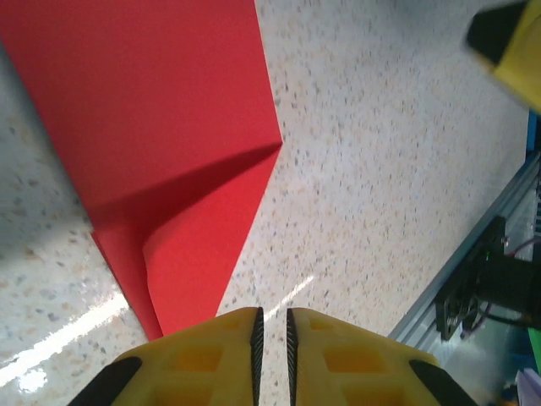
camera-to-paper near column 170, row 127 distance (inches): 5.3
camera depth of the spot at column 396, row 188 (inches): 10.4
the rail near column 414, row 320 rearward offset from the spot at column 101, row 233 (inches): 8.2
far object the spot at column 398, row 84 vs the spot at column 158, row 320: spot at column 398, row 84
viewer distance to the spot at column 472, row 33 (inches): 5.7
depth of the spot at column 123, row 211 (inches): 5.0
